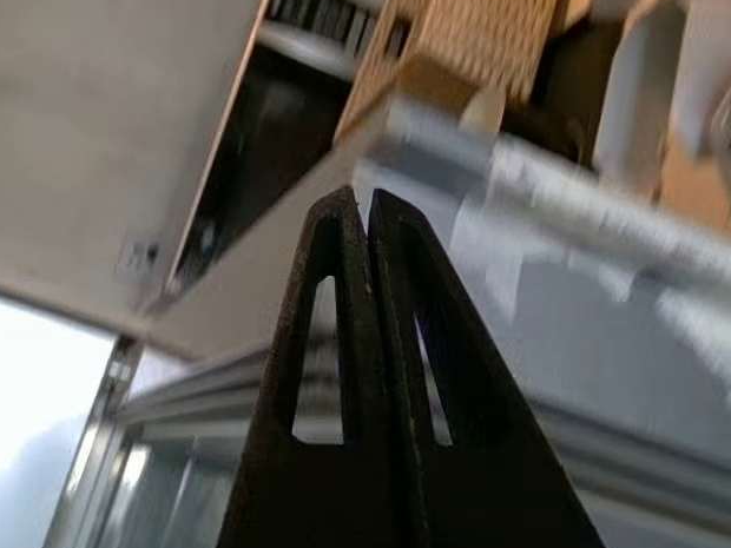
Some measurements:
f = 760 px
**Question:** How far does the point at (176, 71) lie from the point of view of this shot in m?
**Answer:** 1.59 m.

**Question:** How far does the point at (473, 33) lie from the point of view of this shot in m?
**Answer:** 0.86 m.

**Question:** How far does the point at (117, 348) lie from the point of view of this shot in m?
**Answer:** 0.72 m.

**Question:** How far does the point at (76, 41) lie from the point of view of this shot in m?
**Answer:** 1.52 m.

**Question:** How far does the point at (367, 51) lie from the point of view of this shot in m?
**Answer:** 1.12 m.

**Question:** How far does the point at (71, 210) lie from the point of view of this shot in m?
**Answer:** 1.48 m.

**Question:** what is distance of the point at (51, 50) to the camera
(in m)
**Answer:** 1.50 m.

